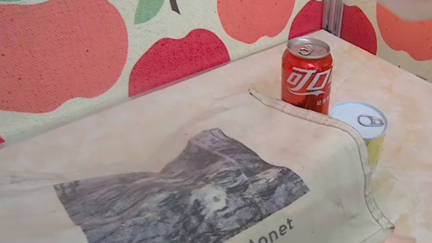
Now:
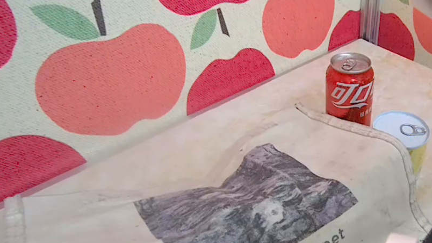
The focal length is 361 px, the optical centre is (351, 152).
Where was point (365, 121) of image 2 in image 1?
[322, 109]
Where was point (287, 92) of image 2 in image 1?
[242, 78]
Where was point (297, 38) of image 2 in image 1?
[255, 23]
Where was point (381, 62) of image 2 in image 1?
[342, 53]
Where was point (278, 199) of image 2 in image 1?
[221, 185]
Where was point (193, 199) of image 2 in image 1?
[125, 183]
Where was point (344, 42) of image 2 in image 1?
[305, 32]
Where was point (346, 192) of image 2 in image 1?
[297, 180]
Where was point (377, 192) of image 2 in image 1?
[330, 181]
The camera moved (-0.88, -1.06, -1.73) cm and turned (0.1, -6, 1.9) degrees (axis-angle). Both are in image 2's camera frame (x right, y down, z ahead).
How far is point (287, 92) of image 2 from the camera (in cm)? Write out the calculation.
Match in image 1: (242, 78)
Lens distortion: small, but non-square pixels can throw off triangulation
Depth ≈ 62.6 cm
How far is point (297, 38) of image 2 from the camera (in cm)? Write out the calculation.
Match in image 1: (255, 23)
Lens distortion: small, but non-square pixels can throw off triangulation
Depth ≈ 72.3 cm
